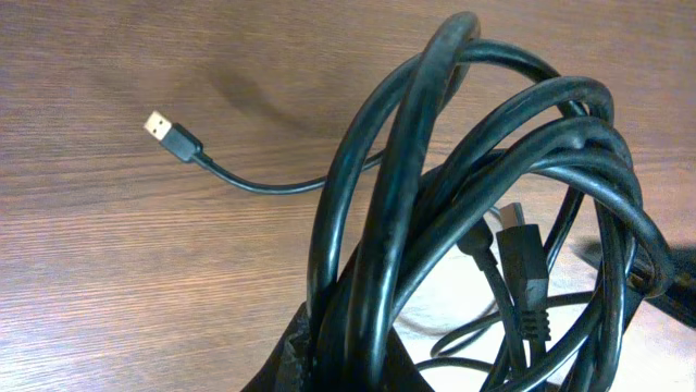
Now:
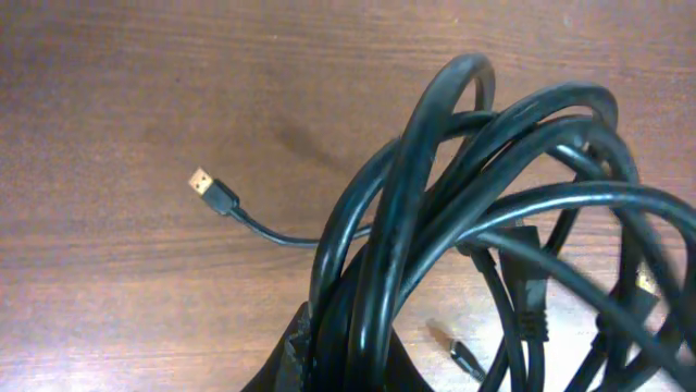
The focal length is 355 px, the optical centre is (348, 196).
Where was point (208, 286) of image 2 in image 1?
[134, 220]
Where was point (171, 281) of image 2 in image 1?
[88, 216]
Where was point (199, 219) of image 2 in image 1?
[116, 144]
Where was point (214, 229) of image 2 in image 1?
[136, 155]
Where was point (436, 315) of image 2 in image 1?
hidden
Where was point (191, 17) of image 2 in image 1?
out of view
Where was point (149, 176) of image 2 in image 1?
[43, 91]
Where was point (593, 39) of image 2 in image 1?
out of view
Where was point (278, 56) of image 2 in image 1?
out of view
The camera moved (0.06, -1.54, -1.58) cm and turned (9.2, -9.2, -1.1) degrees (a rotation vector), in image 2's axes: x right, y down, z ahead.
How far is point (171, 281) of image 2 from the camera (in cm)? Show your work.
Same point in image 1: (88, 216)
Lens distortion: small
Corrected for the turn = (88, 216) rotated by (-9.2, 9.2, 1.1) degrees = (162, 265)
Disparity in y = 265 - 281 = -16 px
Pixels from centre = 265 - 196 = 69 px
Depth = (focal length · move down - pixels from centre · move ahead) / disparity = (355 · (-1.54) - 69 · (-1.58)) / (-16) = (-546.7 - (-109.02)) / (-16) = -437.68 / (-16) = 27.4 cm
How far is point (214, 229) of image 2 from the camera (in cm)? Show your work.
Same point in image 1: (136, 155)
Lens distortion: small
Corrected for the turn = (136, 155) rotated by (-9.2, 9.2, 1.1) degrees = (208, 210)
Disparity in y = 210 - 229 = -19 px
Pixels from centre = 210 - 196 = 14 px
Depth = (focal length · move down - pixels from centre · move ahead) / disparity = (355 · (-1.54) - 14 · (-1.58)) / (-19) = (-546.7 - (-22.12)) / (-19) = -524.58 / (-19) = 27.6 cm
